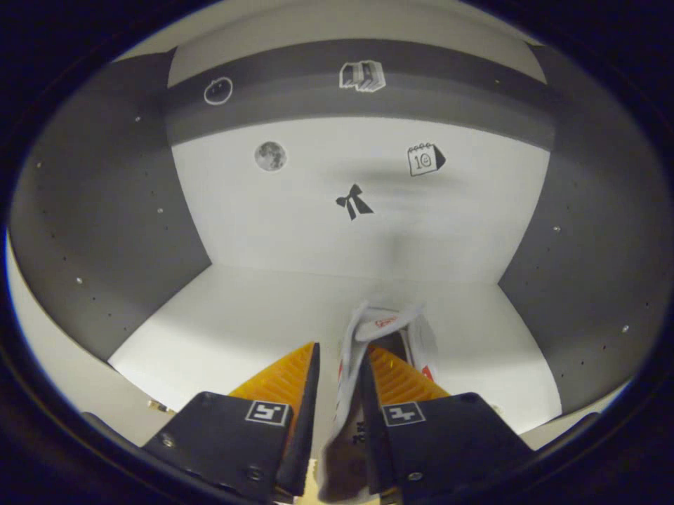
Is point [171, 183] nearer to the camera than point [448, 379], or the other way round? Answer in a sentence.
=> Point [448, 379] is nearer.
Point [472, 368] is less than 10 centimetres from camera, true? Reply YES or NO.
=> NO.
How much extra distance from the camera does point [462, 310] have compared with point [232, 387] in centimetres? Tell me briefly.
=> Estimated 10.5 centimetres.
Which is nearest the camera out of point [276, 325] and point [180, 294]? Answer in a sentence.
=> It looks like point [276, 325] is nearer.
What's the as-the-crow-flies distance from point [276, 325] to point [180, 294] in centimetres? Tell me briefly.
=> Around 18.1 centimetres.
